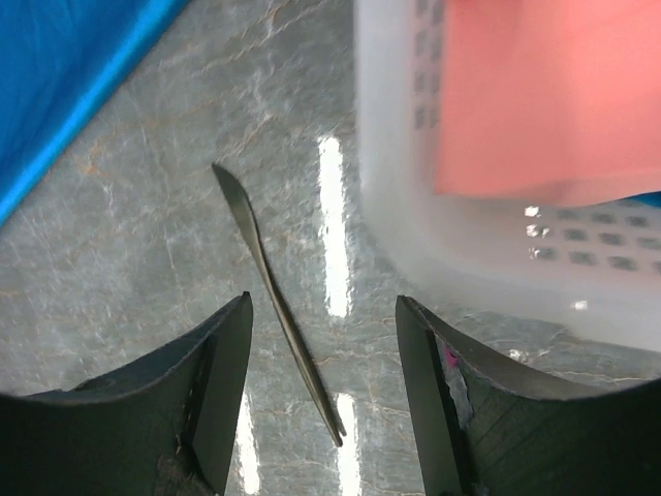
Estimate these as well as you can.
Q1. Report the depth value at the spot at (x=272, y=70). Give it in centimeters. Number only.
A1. 22.6

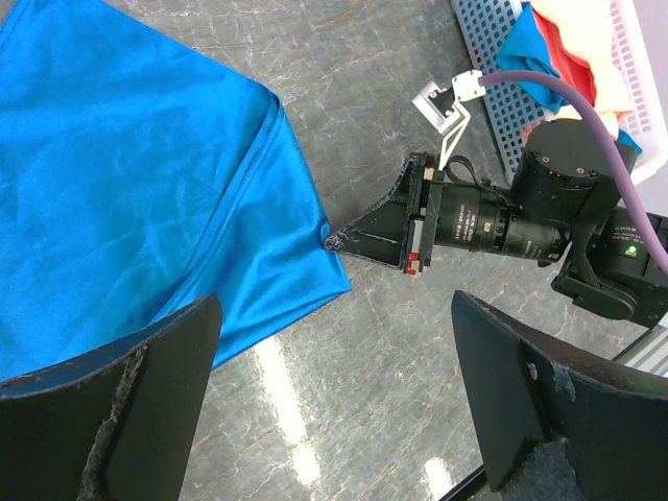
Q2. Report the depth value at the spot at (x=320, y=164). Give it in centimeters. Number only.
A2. 41.4

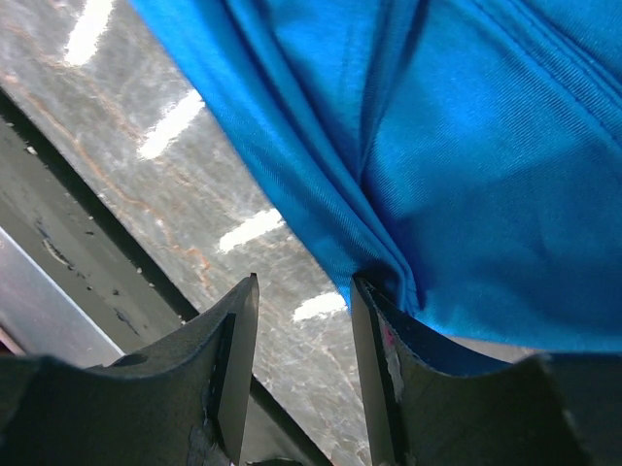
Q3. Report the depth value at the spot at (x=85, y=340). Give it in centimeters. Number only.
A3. 34.8

